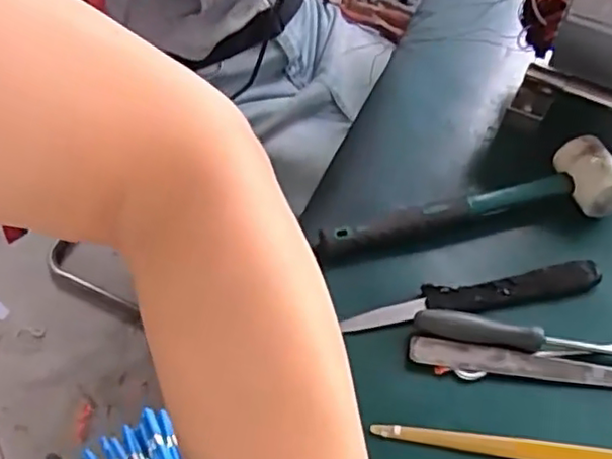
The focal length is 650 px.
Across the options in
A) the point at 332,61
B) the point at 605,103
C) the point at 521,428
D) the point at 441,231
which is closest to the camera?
the point at 521,428

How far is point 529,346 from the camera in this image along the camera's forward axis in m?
0.55

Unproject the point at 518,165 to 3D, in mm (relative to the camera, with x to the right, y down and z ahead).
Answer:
(218, -66, 668)

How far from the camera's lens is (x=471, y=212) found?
2.028 feet

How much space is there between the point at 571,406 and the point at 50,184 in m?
0.46

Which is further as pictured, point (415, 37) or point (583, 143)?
point (415, 37)

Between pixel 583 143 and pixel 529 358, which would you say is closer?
pixel 529 358

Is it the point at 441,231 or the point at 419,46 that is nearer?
the point at 441,231

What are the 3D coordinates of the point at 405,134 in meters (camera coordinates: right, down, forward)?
(0.107, -0.102, 0.704)

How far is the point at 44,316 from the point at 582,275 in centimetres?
117.1

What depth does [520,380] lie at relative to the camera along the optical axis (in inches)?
21.01

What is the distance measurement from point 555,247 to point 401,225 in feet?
0.52

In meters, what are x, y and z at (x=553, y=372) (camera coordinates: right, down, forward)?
(0.205, 0.118, 0.538)

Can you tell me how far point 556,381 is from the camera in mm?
535

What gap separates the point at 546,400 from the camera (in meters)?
0.53

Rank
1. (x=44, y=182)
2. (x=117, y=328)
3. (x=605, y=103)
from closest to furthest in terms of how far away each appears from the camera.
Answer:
1. (x=44, y=182)
2. (x=605, y=103)
3. (x=117, y=328)

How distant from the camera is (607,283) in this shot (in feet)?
1.94

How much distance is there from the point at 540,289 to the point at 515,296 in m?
0.02

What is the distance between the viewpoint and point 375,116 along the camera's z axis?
0.73 m

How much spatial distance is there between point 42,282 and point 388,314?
3.631 feet

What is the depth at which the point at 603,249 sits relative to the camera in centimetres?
62.1

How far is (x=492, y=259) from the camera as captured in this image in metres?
0.62

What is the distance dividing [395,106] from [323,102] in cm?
21.1
